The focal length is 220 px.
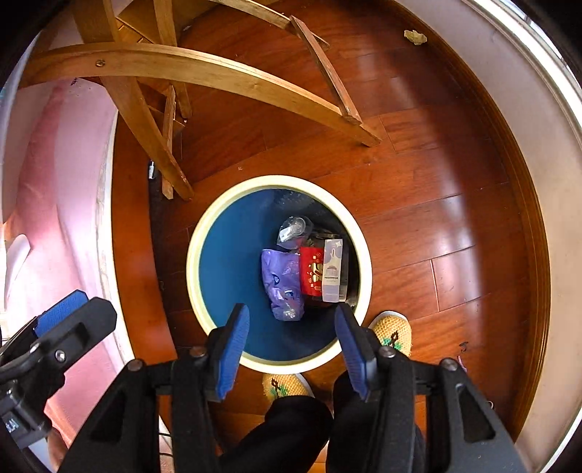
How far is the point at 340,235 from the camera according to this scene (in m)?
0.400

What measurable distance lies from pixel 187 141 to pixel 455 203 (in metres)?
0.775

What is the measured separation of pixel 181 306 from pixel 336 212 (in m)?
0.568

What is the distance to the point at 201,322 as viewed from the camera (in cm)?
27.7

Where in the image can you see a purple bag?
[282, 287]

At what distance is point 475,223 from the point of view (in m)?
0.371

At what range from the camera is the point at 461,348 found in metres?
0.376

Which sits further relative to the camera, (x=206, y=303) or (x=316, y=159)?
(x=316, y=159)

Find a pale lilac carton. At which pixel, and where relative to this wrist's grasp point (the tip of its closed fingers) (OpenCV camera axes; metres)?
(331,271), offset (0.069, 0.000, 0.260)

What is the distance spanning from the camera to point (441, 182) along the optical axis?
1.299 feet

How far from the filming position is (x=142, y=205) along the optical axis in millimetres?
431

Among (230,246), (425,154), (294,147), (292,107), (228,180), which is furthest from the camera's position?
(228,180)

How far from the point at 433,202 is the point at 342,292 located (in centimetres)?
28.0

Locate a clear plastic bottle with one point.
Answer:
(293, 229)

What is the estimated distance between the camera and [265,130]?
1.702 ft

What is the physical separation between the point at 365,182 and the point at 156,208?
0.633m

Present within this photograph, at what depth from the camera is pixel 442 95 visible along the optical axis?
375 mm

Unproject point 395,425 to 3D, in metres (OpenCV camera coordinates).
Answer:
(0.028, 0.047, 0.041)

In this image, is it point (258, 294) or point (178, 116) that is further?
point (178, 116)

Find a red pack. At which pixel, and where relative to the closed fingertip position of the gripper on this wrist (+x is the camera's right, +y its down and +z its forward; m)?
(311, 273), offset (0.035, 0.005, 0.278)

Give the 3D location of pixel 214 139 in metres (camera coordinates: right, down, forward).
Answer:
(-0.229, -0.326, 0.568)
